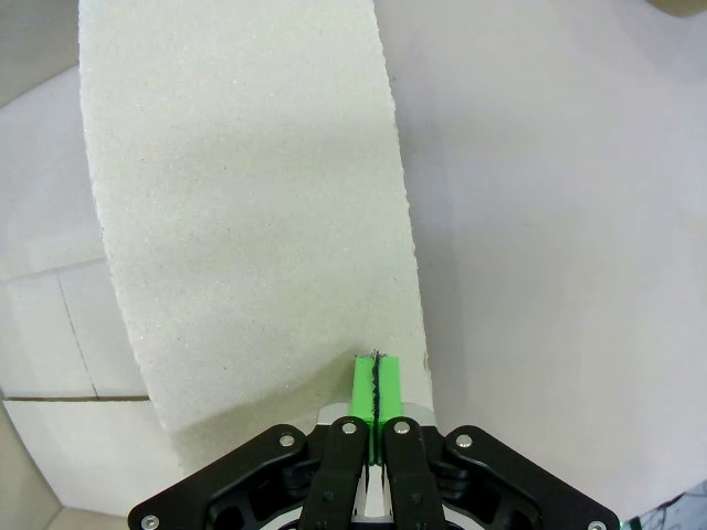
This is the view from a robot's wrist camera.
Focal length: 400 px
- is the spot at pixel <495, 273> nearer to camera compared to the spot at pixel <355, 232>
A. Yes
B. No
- B
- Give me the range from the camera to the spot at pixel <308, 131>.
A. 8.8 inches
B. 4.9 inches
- B
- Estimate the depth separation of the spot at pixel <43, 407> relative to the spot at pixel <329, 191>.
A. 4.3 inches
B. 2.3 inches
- A
